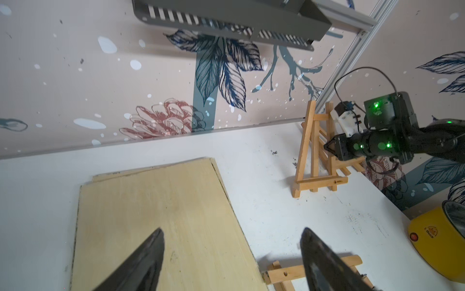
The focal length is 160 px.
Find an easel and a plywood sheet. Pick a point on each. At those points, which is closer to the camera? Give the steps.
Easel: pixel (330, 181), depth ≈ 51.7 cm
Plywood sheet: pixel (175, 197), depth ≈ 38.2 cm
Comparison: 38.2 < 51.7
Closer to the camera: plywood sheet
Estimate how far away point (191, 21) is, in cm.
25.9
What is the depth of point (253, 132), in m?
0.67
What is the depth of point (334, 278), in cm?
6.5
